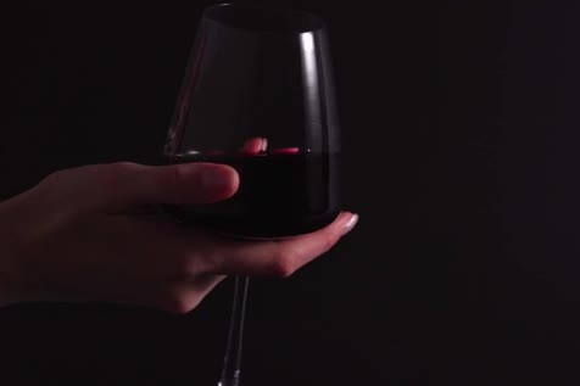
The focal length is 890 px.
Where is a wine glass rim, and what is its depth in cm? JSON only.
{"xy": [265, 18], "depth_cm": 49.1}
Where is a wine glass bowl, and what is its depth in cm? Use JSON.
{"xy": [261, 121], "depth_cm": 46.5}
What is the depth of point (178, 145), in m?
0.477
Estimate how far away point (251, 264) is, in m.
0.466
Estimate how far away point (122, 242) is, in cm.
46.2
